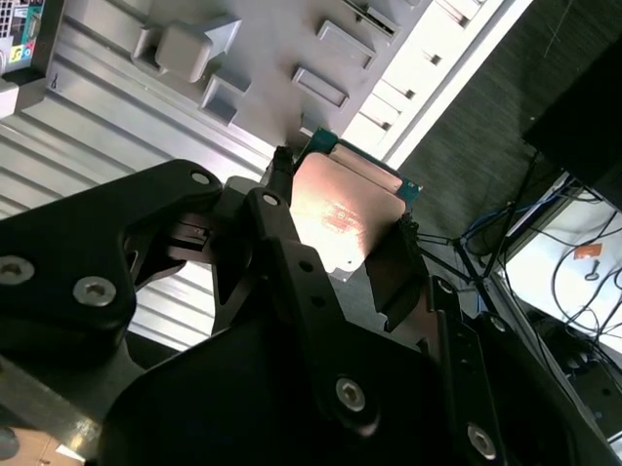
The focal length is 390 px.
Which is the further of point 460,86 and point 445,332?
point 460,86

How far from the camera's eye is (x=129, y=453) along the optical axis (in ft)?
0.159

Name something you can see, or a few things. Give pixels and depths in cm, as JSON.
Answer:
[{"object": "cpu", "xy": [340, 210], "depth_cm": 14.4}, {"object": "fixture", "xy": [272, 38], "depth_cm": 36.4}]

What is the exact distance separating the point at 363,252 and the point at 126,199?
94mm

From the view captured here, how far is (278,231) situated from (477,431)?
0.058 metres

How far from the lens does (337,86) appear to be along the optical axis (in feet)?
1.260

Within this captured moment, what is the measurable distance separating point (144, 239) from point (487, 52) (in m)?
0.399

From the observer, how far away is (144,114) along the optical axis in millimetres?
411

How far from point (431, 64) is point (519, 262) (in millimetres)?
1232

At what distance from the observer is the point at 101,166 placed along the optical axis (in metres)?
0.444

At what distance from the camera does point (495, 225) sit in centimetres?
141.1

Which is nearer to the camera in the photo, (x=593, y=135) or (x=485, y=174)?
(x=593, y=135)

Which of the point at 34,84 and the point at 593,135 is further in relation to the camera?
the point at 593,135

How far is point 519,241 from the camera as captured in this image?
134.8 cm

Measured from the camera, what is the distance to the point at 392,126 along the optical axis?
41.5 cm

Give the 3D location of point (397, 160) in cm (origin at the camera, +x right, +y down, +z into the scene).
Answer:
(9.7, -8.2, 43.4)

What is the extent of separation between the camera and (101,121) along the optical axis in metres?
0.416

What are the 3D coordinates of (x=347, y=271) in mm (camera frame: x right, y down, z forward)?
(15, 16, 159)
